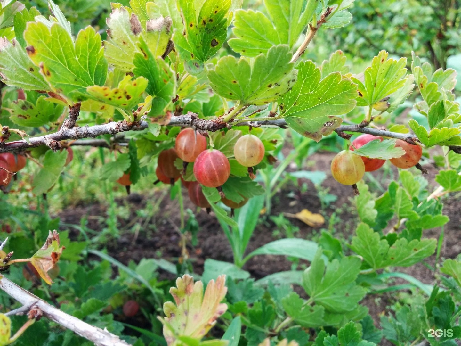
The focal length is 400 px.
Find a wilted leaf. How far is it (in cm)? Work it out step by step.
Position in the image: (47, 256)
Opposite edges: (41, 277), (55, 231)
Size in pixels = √((55 - 41)² + (277 - 231)²) = 48 px
True size ≈ 2.1 cm
Depth = focal length · true size / size in pixels = 400 · 2.1 / 48 = 17.5 cm
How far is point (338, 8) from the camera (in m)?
0.180
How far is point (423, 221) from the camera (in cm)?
26.1
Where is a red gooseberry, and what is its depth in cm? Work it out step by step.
Position in the image: (211, 168)
Opposite edges: (209, 149), (214, 186)
Size in pixels = √((214 - 209)² + (186 - 149)²) = 37 px
True size ≈ 1.9 cm
Depth = focal length · true size / size in pixels = 400 · 1.9 / 37 = 20.5 cm
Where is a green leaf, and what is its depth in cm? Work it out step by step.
Position in the image: (254, 76)
Opposite edges: (209, 85), (296, 70)
Size in pixels = √((296 - 209)² + (85 - 70)²) = 88 px
True size ≈ 3.5 cm
Depth = focal length · true size / size in pixels = 400 · 3.5 / 88 = 15.9 cm
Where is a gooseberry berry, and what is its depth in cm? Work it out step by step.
Position in the image: (366, 160)
Opposite edges: (361, 135), (376, 169)
Size in pixels = √((376 - 361)² + (169 - 135)²) = 37 px
True size ≈ 2.0 cm
Depth = focal length · true size / size in pixels = 400 · 2.0 / 37 = 21.6 cm
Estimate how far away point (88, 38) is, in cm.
15.9
